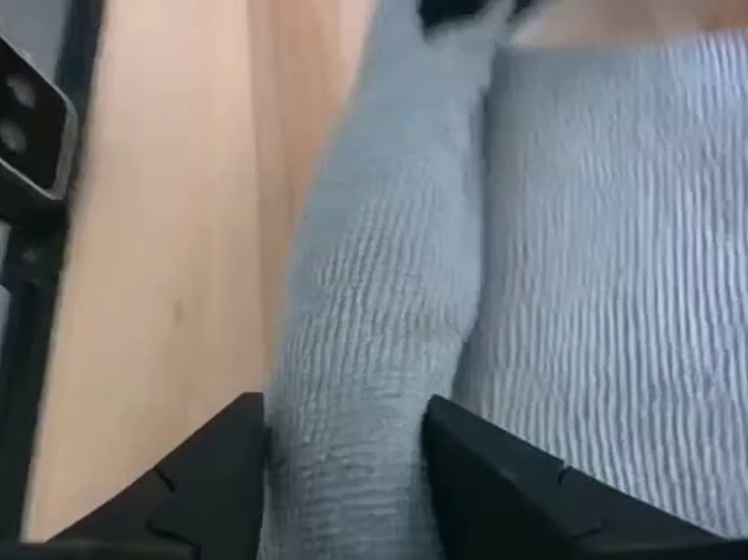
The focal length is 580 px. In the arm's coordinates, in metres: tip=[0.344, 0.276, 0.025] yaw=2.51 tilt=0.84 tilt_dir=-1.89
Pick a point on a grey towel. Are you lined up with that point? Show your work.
Grey towel: pixel (356, 359)
Going straight down, the gripper lands at: (358, 420)
Offset right in the image ~ 0.004 m
Offset up in the image ~ 0.007 m
Image right, in the arm's axes = (cos(yaw), sin(yaw)) = (cos(2.51), sin(2.51)) = (-0.807, 0.590)
Image up, in the arm's axes = (-sin(yaw), cos(yaw)) = (-0.590, -0.807)
Move = offset right * image right + offset up * image up = 0.004 * (-0.807, 0.590) + 0.007 * (-0.590, -0.807) = (-0.007, -0.003) m
Target = tip + move = (0.344, 0.276) + (-0.007, -0.003) = (0.337, 0.273) m
Length of the move = sqrt((-0.007)**2 + (-0.003)**2) = 0.008 m
Lined up (within 0.02 m)? 0.008 < 0.02, so yes
